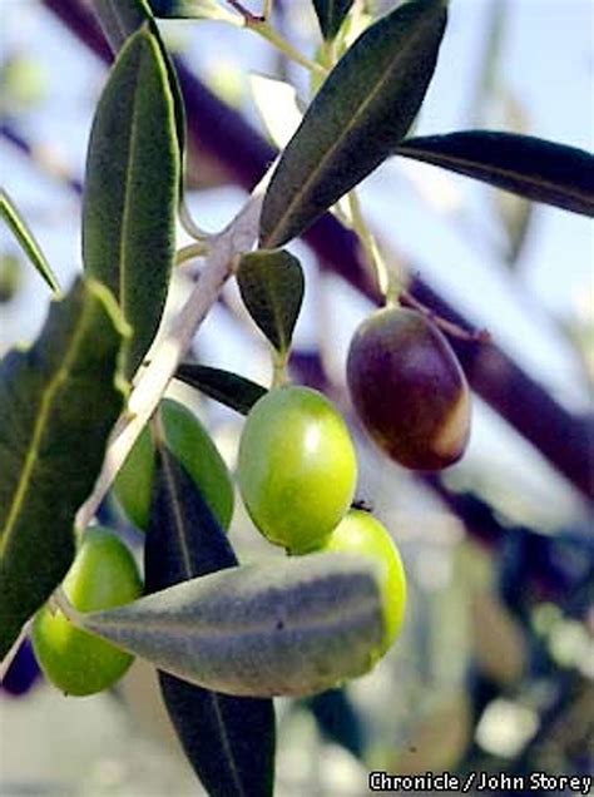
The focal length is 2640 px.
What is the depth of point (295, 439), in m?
0.325
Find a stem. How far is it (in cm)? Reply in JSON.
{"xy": [173, 347], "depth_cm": 32.7}
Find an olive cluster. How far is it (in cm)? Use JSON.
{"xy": [281, 481], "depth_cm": 32.5}
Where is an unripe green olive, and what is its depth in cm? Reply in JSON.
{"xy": [88, 594], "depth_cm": 33.6}
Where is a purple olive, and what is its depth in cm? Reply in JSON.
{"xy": [409, 389], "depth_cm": 35.9}
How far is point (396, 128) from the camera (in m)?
0.335
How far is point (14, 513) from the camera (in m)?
0.301
